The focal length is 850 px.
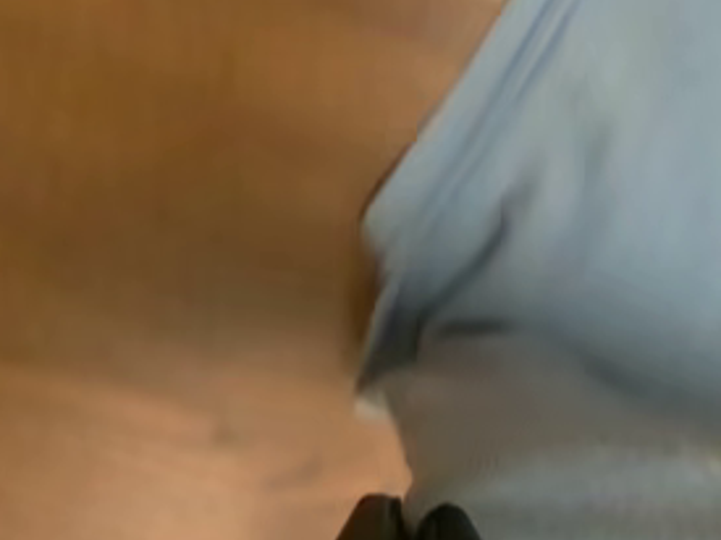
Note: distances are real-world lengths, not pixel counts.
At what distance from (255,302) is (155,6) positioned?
0.114m

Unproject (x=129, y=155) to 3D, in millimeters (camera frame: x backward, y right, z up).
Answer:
(-317, -84, 42)

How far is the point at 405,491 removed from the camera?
346mm

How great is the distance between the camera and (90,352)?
0.336 m

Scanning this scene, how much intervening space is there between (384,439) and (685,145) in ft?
0.531

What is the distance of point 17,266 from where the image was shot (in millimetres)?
328

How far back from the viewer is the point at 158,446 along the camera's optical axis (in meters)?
0.345

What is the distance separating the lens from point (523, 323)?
0.324 meters

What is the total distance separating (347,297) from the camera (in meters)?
0.328

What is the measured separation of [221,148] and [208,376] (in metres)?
0.089

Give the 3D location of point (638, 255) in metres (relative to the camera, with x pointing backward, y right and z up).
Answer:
(-0.314, 0.105, 0.005)

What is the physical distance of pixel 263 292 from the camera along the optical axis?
1.077 ft

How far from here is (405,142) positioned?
0.312m

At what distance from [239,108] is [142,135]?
3.7 cm

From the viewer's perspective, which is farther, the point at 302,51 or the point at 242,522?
the point at 242,522

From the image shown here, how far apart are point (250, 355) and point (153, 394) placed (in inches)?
1.63

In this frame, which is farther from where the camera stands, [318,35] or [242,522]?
[242,522]

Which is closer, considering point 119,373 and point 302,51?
point 302,51

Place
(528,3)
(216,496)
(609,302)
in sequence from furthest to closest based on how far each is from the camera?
(216,496) > (609,302) > (528,3)

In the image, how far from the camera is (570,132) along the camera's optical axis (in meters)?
0.307

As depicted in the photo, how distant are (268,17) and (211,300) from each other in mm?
108

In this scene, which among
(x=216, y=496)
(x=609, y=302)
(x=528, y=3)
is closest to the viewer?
(x=528, y=3)

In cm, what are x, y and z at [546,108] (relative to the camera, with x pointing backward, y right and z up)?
(-30.6, 6.8, 5.9)
